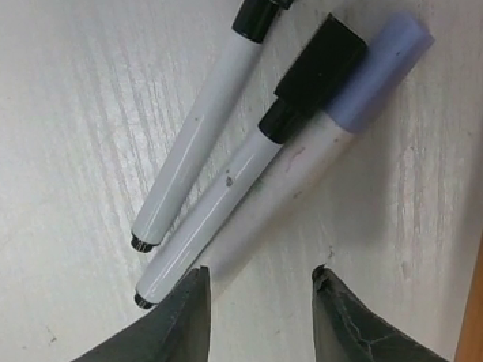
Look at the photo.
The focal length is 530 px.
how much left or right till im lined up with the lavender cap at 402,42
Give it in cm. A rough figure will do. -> 3cm right
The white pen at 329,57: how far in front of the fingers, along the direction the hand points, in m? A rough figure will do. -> 0.03m
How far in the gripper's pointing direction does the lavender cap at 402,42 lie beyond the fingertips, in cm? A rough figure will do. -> 3cm
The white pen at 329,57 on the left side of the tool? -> No
